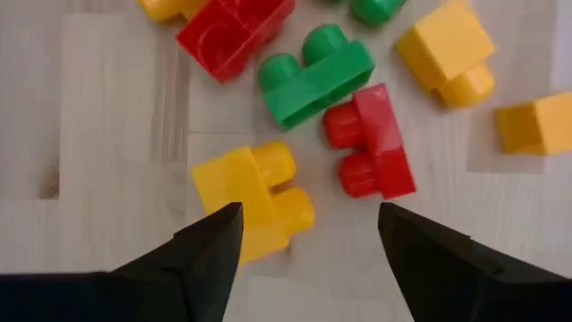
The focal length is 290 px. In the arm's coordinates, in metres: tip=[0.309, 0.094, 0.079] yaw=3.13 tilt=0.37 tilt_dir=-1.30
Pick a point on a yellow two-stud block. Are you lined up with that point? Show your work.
Yellow two-stud block: at (445, 46)
Where the gripper would land: (316, 190)
Gap right in the picture ≈ 0.069 m
Gap up in the picture ≈ 0.082 m
Picture right, in the arm's axes = (cos(yaw), sin(yaw)) = (cos(3.13), sin(3.13)) = (-1.000, 0.012)
Picture up, in the arm's axes = (-sin(yaw), cos(yaw)) = (-0.012, -1.000)
Move = gap right · picture right + gap up · picture up = 0.069 · (-1.000, 0.012) + 0.082 · (-0.012, -1.000) = (-0.070, -0.081) m
New position = tip + move = (0.309, 0.094) + (-0.070, -0.081) = (0.239, 0.013) m
Distance to move = √((-0.070)² + (-0.081)²) = 0.107 m
Lined up (within 0.02 m)? 0.107 ≥ 0.02, so no
